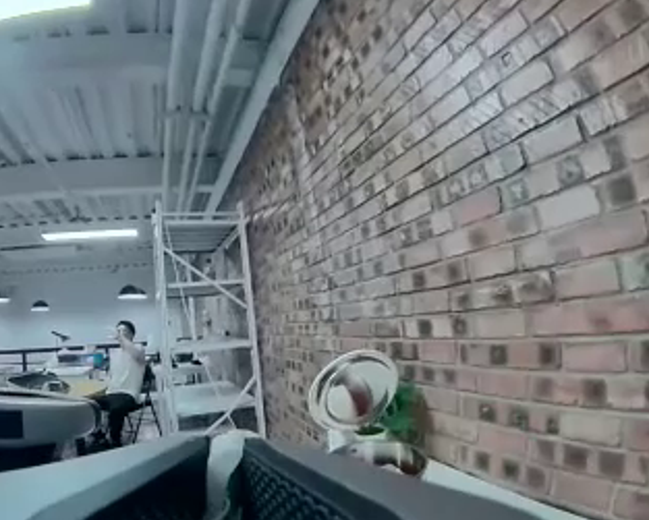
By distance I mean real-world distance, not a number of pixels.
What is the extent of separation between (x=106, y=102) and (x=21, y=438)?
2.899 metres

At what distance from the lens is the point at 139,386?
2646mm

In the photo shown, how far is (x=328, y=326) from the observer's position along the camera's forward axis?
1253 millimetres

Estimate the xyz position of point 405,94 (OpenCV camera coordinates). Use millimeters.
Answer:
(235, -444, 836)

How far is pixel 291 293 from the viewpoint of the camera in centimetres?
157.3

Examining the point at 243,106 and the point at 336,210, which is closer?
the point at 336,210

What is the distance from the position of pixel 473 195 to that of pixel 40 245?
585.5cm

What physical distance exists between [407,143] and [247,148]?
154.7 centimetres

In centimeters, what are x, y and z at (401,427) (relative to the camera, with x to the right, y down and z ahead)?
(21.3, 41.6, 75.7)

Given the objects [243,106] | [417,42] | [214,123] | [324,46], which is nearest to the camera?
[417,42]

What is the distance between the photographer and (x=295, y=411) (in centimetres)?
153.6

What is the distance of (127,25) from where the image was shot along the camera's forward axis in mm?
1479

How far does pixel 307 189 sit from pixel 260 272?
2.691ft

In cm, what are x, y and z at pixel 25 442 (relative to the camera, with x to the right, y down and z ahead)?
(-19.4, 12.6, 12.6)

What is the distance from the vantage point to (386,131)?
0.917 meters

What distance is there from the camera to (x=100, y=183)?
276.2cm

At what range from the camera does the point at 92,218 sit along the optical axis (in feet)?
13.740

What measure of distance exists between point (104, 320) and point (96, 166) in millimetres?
2782

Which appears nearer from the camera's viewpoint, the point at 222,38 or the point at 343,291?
the point at 343,291

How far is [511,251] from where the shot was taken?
623 mm

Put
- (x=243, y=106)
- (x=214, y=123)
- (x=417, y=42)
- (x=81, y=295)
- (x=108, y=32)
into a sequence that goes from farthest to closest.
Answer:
(x=81, y=295) → (x=214, y=123) → (x=243, y=106) → (x=108, y=32) → (x=417, y=42)

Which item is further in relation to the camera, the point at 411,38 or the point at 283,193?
the point at 283,193

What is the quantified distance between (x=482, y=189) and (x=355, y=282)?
529 mm
